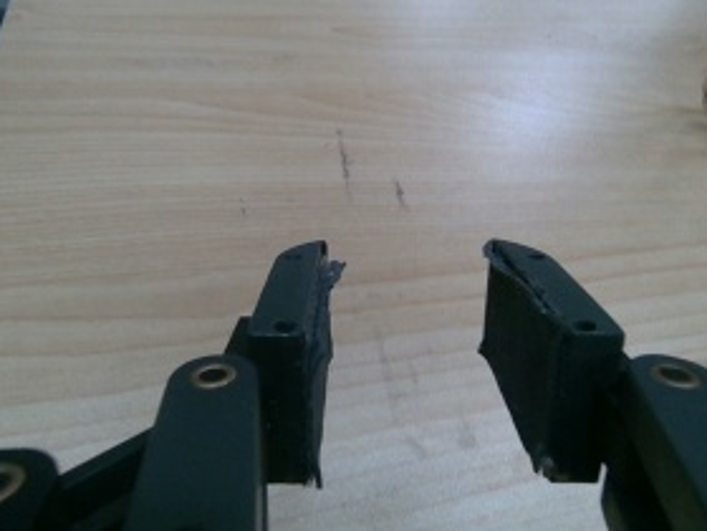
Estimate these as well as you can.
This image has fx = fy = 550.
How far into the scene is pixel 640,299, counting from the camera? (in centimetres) 21.0 cm
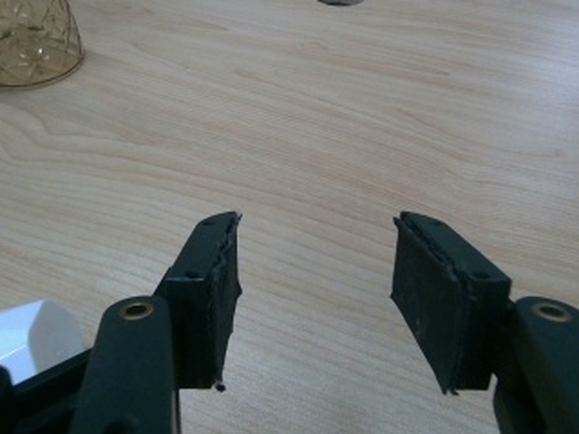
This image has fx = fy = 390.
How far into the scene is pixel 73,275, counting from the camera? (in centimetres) 17.4 cm
